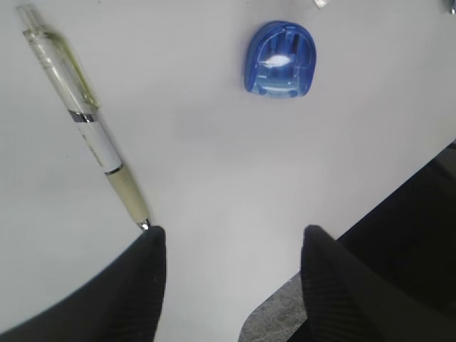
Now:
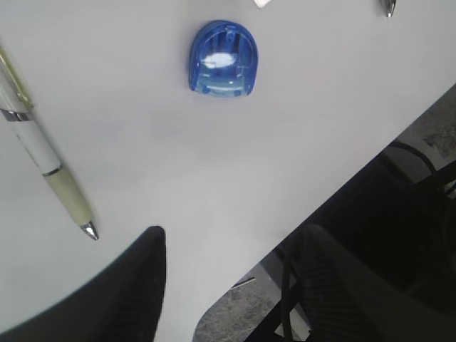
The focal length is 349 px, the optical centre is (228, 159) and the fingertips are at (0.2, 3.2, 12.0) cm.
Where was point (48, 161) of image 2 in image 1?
[110, 160]
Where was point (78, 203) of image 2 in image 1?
[136, 201]
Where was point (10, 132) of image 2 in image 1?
[76, 132]
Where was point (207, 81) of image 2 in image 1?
[263, 82]
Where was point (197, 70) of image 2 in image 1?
[254, 71]
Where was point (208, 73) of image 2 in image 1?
[265, 74]
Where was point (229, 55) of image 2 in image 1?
[286, 56]
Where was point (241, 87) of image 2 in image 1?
[297, 87]
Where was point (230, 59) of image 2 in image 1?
[288, 59]
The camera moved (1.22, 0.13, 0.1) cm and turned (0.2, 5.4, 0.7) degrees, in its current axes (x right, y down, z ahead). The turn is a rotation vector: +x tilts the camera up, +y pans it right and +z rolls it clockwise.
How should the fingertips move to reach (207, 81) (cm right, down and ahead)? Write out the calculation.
In image 1: (263, 82)
Lens distortion: small
With the camera's turn undone = (263, 82) rotated by (-0.2, -5.4, -0.7) degrees = (229, 83)
Disparity in x = 229 - 207 = 22 px
Pixels from centre = 229 - 228 = 1 px
Depth = (focal length · move right - pixels from centre · move ahead) / disparity = (349 · 1.22 - 1 · 0.1) / 22 = (425.78 - 0.1) / 22 = 425.68 / 22 = 19.3 cm
Right of the camera = (x - centre x) · depth / focal length = (207 - 228) · 19.3 / 349 = -1.2 cm
Down from the camera = (y - centre y) · depth / focal length = (81 - 159) · 19.3 / 349 = -4.3 cm
Offset = (right, down, depth) - fingertips = (-1.2, -4.3, 19.3) - (0.2, 3.2, 12.0) = (-1.4, -7.5, 7.3) cm
Between the fingers? no
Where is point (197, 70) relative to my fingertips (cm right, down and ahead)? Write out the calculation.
In image 1: (254, 71)
Lens distortion: small
With the camera's turn undone = (254, 71) rotated by (-0.2, -5.4, -0.7) degrees = (220, 72)
Disparity in x = 220 - 197 = 23 px
Pixels from centre = 220 - 228 = -8 px
Depth = (focal length · move right - pixels from centre · move ahead) / disparity = (349 · 1.22 - (-8) · 0.1) / 23 = (425.78 - (-0.8)) / 23 = 426.58 / 23 = 18.5 cm
Right of the camera = (x - centre x) · depth / focal length = (197 - 228) · 18.5 / 349 = -1.6 cm
Down from the camera = (y - centre y) · depth / focal length = (70 - 159) · 18.5 / 349 = -4.7 cm
Offset = (right, down, depth) - fingertips = (-1.6, -4.7, 18.5) - (0.2, 3.2, 12.0) = (-1.8, -7.9, 6.5) cm
Between the fingers? no
